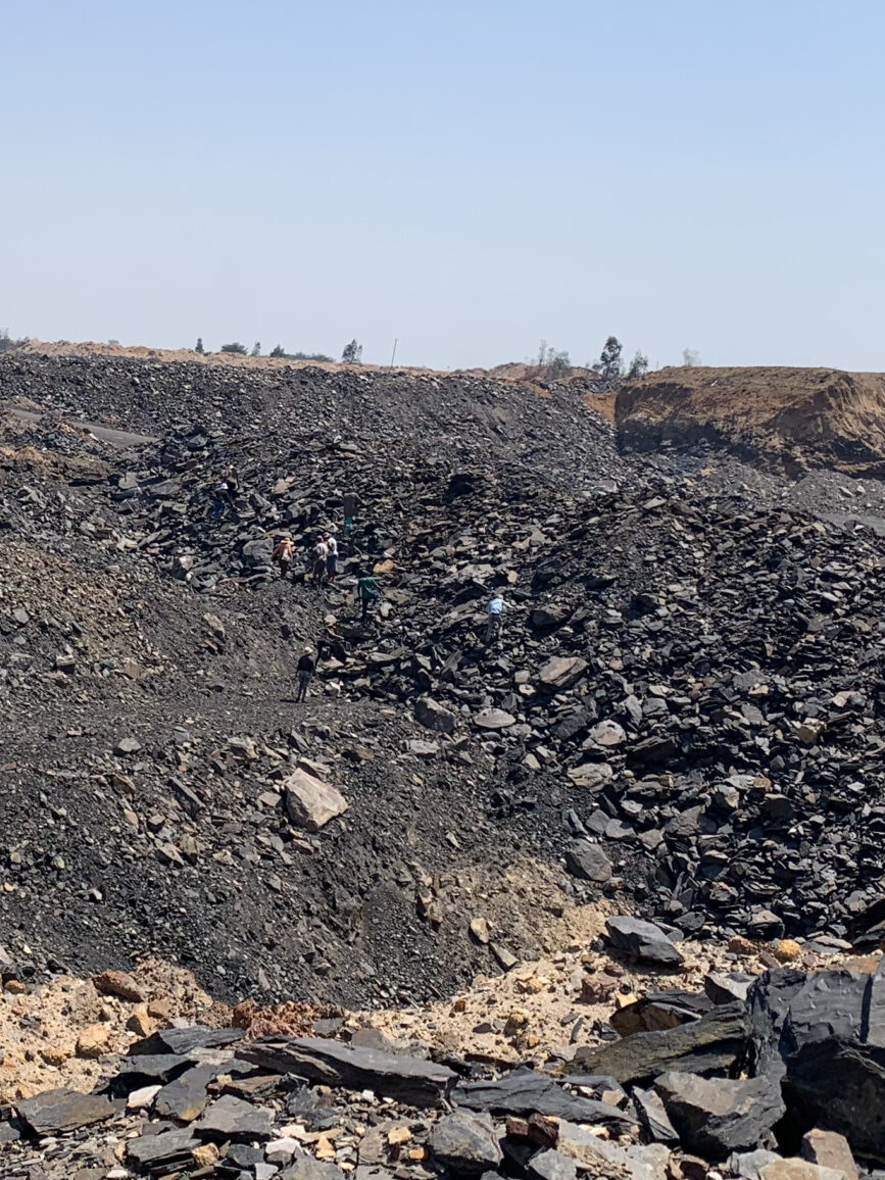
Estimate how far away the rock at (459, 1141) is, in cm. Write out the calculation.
Edge pixels: (424, 1144), (502, 1144)
Physical size ≈ 19.1 cm
Size in pixels = 502 − 424 = 78 px
Focal length ≈ 1960 px
Distance from the camera = focal length × physical size / size in pixels = 1960 × 19.1 / 78 = 479.9 cm
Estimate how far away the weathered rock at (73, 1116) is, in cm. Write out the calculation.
Edge pixels: (18, 1123), (109, 1096)
Physical size ≈ 24.3 cm
Size in pixels = √((109 − 18)² + (1123 − 1096)²) = 95 px
Distance from the camera = focal length × physical size / size in pixels = 1960 × 24.3 / 95 = 501.3 cm
